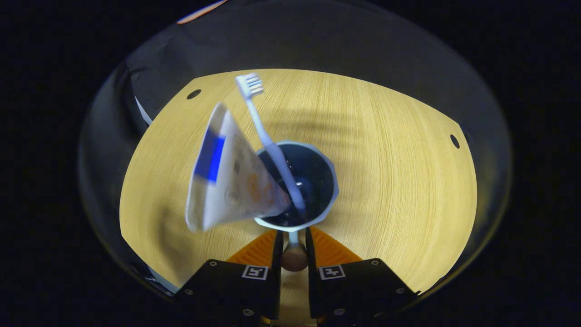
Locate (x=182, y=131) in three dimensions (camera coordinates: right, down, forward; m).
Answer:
(-0.261, -0.098, 0.267)

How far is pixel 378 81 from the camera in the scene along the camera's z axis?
26.2 cm

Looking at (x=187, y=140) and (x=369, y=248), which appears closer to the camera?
(x=369, y=248)

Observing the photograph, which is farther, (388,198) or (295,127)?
(295,127)

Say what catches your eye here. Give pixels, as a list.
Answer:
- cup (300, 182)

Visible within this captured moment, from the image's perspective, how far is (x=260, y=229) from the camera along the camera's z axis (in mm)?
185

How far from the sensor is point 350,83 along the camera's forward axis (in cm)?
28.2

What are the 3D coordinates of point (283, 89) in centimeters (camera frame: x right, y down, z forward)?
(-1.7, -19.4, 28.0)

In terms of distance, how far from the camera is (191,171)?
227 millimetres

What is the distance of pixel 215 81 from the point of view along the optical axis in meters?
0.329

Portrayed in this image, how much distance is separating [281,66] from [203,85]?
25.7cm

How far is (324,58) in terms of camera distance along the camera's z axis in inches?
9.76

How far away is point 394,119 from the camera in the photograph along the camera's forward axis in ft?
0.780

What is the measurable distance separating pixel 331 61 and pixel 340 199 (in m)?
0.346

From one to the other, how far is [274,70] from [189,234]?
1.563 feet

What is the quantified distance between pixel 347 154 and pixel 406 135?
157 millimetres

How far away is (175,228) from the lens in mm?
188
